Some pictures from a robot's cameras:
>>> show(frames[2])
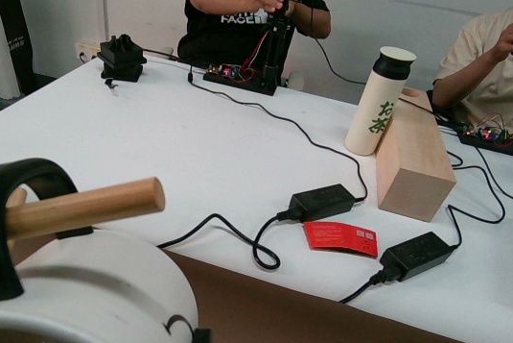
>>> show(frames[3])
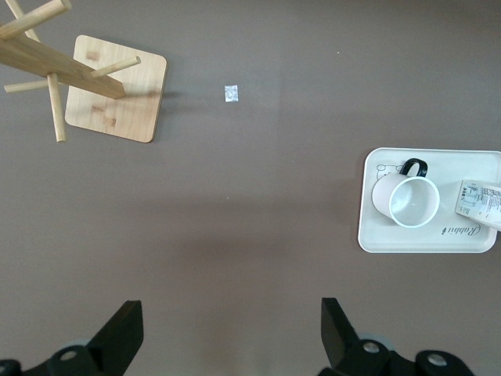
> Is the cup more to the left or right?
Right.
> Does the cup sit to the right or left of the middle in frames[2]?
Left.
